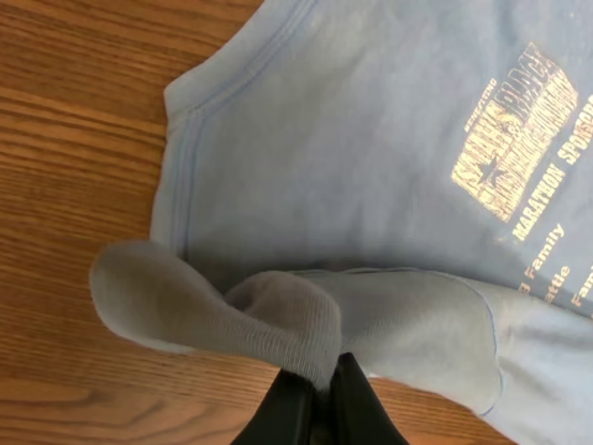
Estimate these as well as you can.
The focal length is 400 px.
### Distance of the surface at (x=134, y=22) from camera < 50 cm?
Yes

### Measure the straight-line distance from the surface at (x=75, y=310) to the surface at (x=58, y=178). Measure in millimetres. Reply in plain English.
distance from the surface at (x=75, y=310) to the surface at (x=58, y=178) is roughly 75 mm

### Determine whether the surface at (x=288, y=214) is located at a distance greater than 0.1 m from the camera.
Yes

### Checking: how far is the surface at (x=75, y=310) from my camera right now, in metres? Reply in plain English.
The surface at (x=75, y=310) lies at roughly 0.238 m from the camera.

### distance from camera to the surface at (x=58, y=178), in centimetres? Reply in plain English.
The z-distance from the camera to the surface at (x=58, y=178) is 22.5 cm.

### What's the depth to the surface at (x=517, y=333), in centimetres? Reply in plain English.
The z-distance from the camera to the surface at (x=517, y=333) is 25.1 cm.

